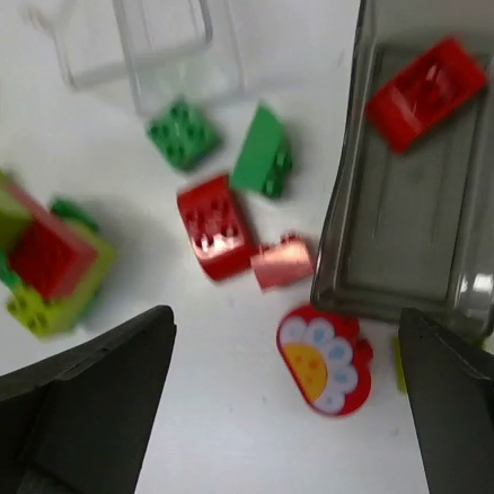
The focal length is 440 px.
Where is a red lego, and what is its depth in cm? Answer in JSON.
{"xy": [443, 78], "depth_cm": 22.6}
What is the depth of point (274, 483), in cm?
26.7
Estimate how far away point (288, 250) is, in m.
0.235
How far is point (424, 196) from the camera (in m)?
0.251
